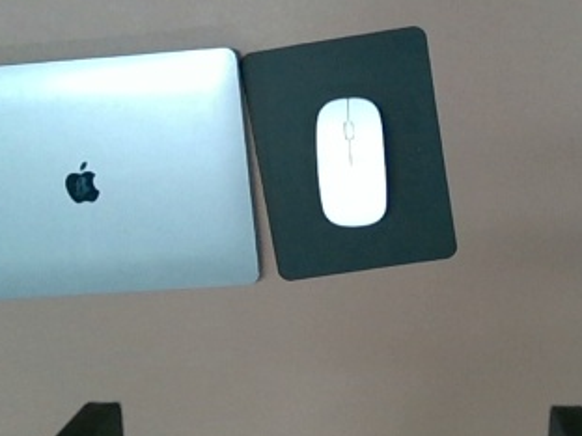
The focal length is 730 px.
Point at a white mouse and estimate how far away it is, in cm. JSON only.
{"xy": [351, 164], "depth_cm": 62.5}
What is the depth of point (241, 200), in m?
0.643
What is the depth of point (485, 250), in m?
0.655
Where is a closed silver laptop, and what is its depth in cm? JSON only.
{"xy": [75, 172], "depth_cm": 64.5}
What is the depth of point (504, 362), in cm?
66.9
